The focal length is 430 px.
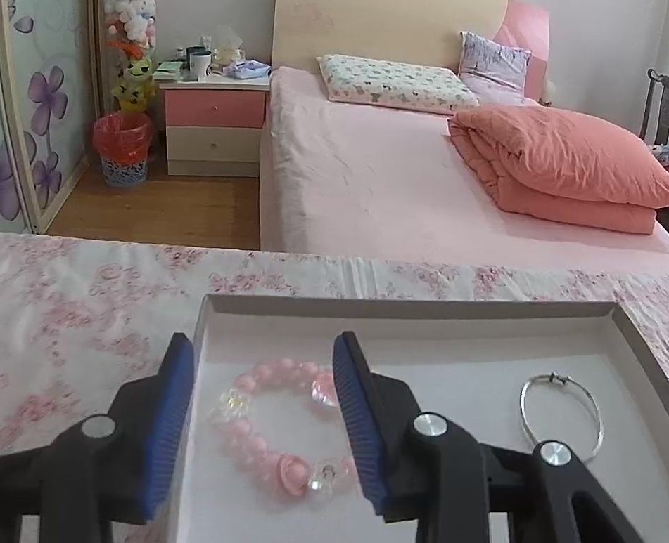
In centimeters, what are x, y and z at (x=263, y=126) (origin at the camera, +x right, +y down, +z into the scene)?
(-29.2, -61.4, 174.4)

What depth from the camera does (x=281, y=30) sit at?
176.3 cm

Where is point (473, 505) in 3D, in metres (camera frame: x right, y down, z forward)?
(0.025, 0.040, 0.063)

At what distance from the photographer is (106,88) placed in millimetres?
1838

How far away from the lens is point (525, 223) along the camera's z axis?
1110 mm

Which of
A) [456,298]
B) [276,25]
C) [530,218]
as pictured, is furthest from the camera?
[276,25]

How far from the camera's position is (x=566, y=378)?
27.2 cm

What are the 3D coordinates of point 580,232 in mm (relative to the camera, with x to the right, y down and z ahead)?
(739, -101, 1138)

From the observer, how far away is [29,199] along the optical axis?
1262 mm

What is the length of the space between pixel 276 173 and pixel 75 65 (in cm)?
118.0

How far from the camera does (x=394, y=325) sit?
27.7 cm

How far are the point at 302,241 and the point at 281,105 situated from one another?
0.84m

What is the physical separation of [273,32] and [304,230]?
1.32 meters

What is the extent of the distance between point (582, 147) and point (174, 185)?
1.62 m

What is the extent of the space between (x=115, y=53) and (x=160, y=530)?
2064 mm

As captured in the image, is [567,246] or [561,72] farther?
[561,72]

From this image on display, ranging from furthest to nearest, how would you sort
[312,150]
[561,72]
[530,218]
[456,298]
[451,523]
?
[561,72] > [312,150] > [530,218] > [456,298] > [451,523]

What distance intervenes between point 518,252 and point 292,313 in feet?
2.91

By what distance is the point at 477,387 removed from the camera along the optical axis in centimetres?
26.5

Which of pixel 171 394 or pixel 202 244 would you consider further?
pixel 202 244

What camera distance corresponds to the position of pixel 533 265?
0.97 meters

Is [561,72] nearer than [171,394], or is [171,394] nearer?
[171,394]

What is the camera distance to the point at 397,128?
1476 mm
